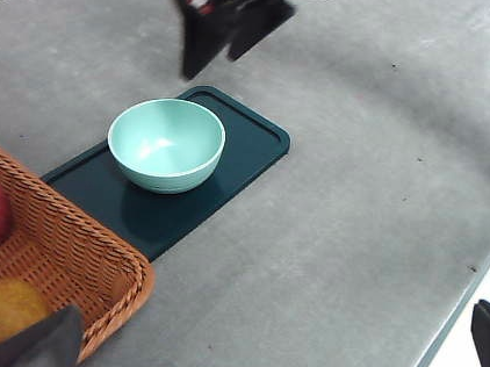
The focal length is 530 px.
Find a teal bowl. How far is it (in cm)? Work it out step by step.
Position in the image: (167, 142)
Edge pixels: (108, 146), (223, 146)
Span in pixels = 223 - 108 = 115 px
Real span ≈ 12.0 cm
Distance from the camera = focal length · real span / span in pixels = 530 · 12.0 / 115 = 55.3 cm
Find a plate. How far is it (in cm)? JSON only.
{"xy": [249, 144], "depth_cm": 64.5}
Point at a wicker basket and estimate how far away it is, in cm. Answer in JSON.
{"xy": [74, 249], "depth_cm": 47.8}
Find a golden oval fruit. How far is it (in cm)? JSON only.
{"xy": [5, 310], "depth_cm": 41.0}
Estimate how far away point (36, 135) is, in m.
0.629
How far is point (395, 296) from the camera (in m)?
0.517
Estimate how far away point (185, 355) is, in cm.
45.8
